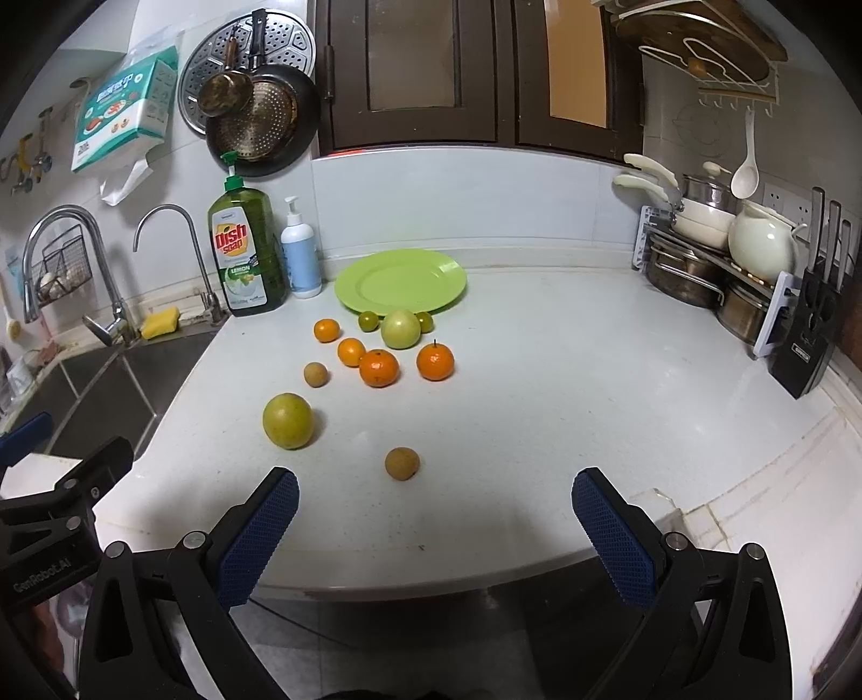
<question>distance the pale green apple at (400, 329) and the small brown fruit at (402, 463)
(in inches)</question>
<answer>Straight line: 7.5 inches.</answer>
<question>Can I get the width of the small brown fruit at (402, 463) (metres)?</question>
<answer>Maybe 0.028 metres.</answer>
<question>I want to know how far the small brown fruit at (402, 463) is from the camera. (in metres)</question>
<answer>It's 0.251 metres away.</answer>
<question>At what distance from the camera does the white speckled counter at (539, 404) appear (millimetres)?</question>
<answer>Close to 329 millimetres.</answer>
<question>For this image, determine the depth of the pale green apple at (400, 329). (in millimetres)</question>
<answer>It's about 397 millimetres away.</answer>
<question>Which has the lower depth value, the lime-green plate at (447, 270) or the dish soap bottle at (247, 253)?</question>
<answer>The dish soap bottle is in front.</answer>
